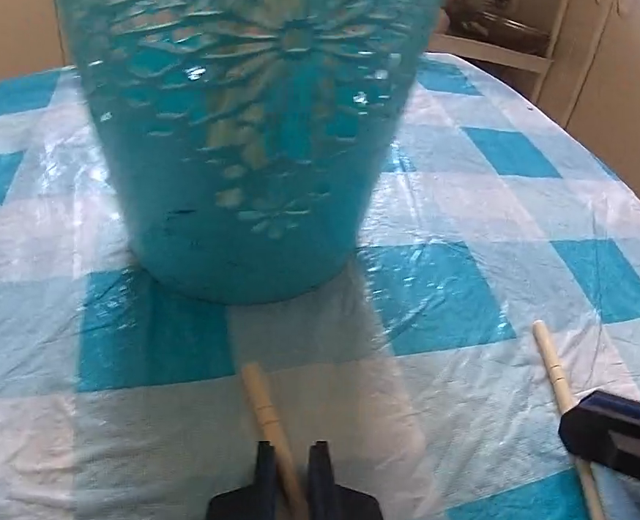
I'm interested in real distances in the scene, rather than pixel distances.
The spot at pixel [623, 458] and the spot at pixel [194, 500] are 13 cm apart.
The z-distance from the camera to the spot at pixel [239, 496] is 9 cm.
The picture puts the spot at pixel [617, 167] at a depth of 78 cm.
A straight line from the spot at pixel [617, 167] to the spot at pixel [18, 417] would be 102 cm long.
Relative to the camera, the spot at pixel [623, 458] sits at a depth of 10 cm.
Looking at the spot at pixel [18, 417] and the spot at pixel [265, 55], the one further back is the spot at pixel [18, 417].
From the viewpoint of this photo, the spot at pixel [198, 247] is 14 cm away.
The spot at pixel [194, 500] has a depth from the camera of 11 cm.
